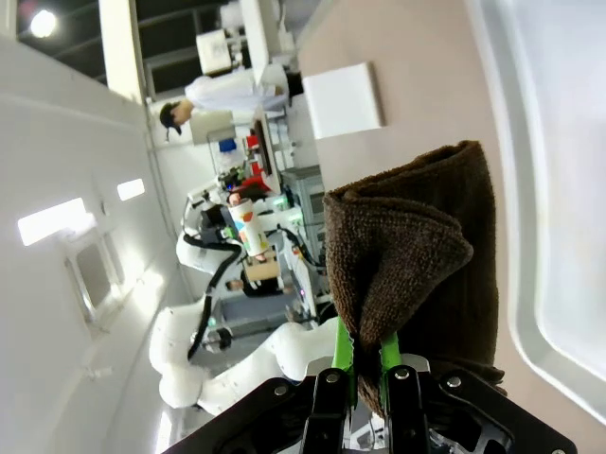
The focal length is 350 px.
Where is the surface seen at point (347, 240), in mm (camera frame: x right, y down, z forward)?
(18, 1, 123)

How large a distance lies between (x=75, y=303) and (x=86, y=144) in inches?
66.48

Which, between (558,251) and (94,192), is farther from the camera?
(94,192)

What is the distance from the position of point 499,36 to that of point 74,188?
3219 mm

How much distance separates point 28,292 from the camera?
5.559 ft

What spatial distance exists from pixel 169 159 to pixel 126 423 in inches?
173.67

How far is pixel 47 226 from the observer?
2082 mm

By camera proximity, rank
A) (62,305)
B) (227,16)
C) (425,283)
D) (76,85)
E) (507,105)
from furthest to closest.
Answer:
1. (227,16)
2. (76,85)
3. (62,305)
4. (507,105)
5. (425,283)

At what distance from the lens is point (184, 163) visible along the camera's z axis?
5.64 metres

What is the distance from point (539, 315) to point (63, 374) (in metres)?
2.51

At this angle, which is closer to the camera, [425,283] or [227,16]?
[425,283]

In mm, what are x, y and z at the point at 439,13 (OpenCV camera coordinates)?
(149, -235, 287)

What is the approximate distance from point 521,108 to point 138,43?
638.6 centimetres

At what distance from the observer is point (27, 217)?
6.061ft

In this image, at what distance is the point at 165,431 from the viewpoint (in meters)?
2.92

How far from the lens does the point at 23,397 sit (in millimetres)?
1338

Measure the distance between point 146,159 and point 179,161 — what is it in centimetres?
73.7

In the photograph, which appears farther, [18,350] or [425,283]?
[18,350]

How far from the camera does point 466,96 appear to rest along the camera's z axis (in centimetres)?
30.1

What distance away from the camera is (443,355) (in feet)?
0.44

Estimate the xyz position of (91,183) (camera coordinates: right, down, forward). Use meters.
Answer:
(-2.027, -0.536, 2.955)

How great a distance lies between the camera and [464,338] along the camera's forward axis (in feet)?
0.45

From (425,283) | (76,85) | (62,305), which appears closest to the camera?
(425,283)
